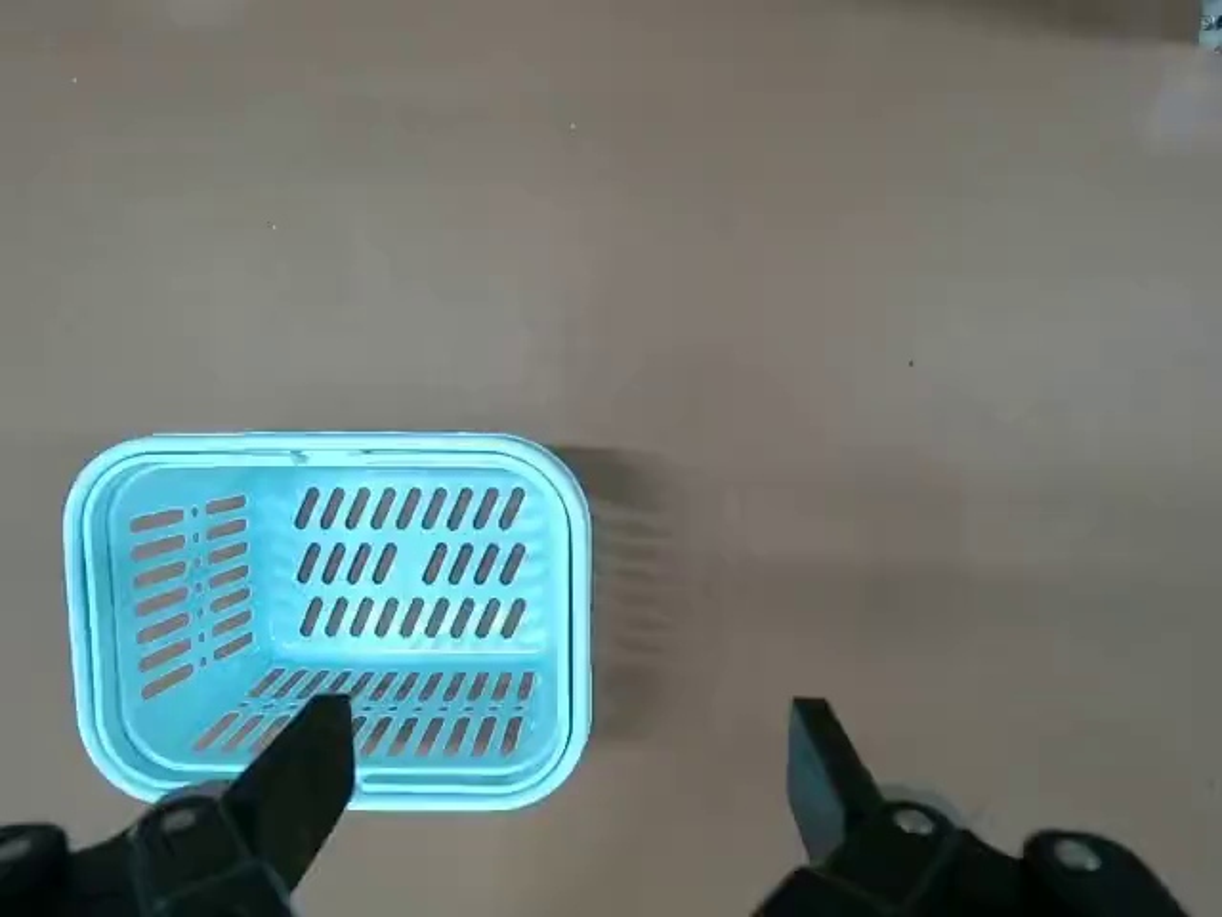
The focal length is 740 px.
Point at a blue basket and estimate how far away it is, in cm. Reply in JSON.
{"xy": [256, 572], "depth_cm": 62.0}
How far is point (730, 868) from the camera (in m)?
0.65
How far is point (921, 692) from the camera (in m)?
0.63
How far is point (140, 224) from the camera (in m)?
0.61
